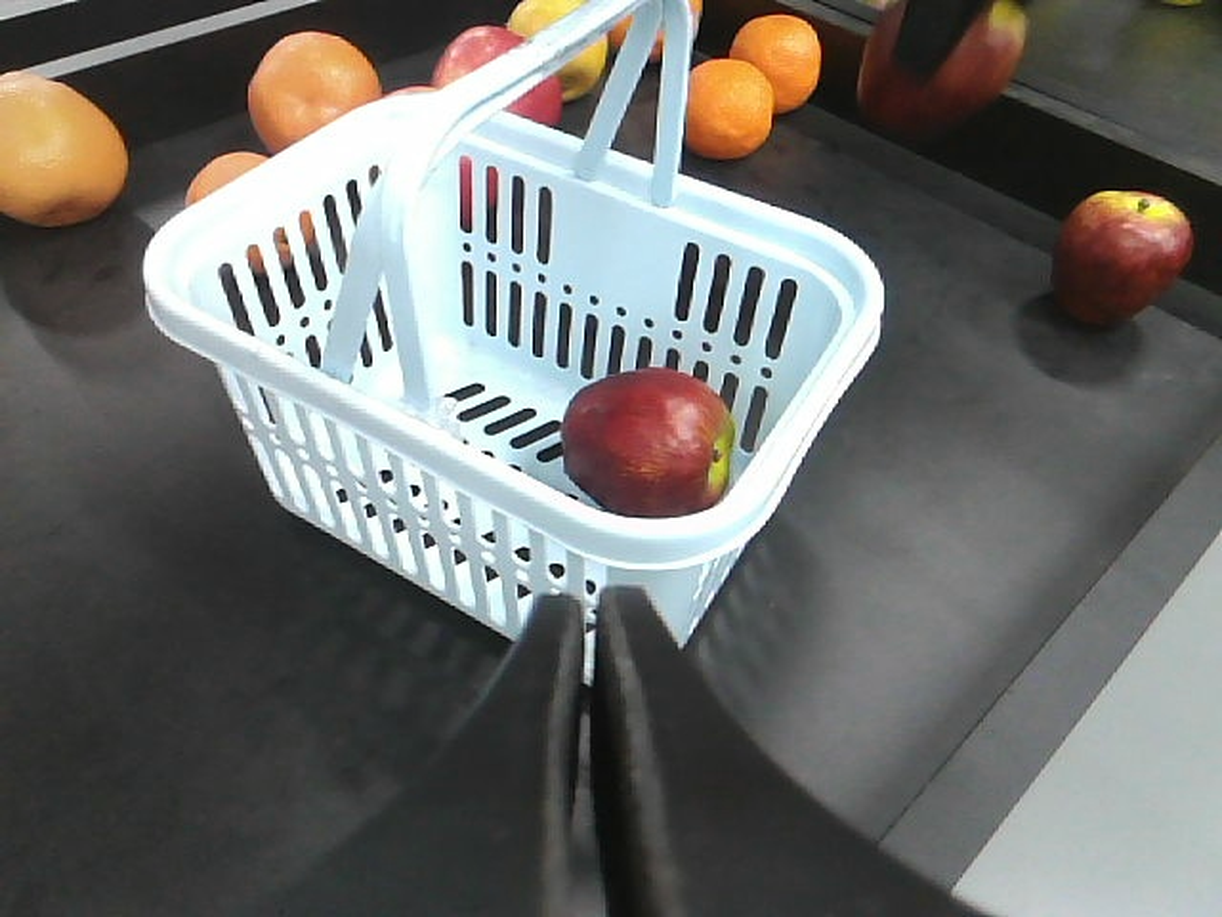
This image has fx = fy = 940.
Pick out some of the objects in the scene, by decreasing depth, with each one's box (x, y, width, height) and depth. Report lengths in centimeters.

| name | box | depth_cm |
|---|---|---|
| orange fruit | [727, 13, 94, 100] | 74.2 |
| orange fruit | [685, 57, 88, 103] | 69.4 |
| red apple | [432, 25, 131, 101] | 66.4 |
| orange fruit | [248, 31, 134, 122] | 64.8 |
| orange fruit | [0, 71, 130, 156] | 59.0 |
| orange fruit | [185, 151, 132, 122] | 58.1 |
| red apple | [1052, 191, 141, 136] | 56.6 |
| red apple | [561, 367, 174, 151] | 42.6 |
| white plastic basket | [145, 0, 737, 642] | 38.2 |

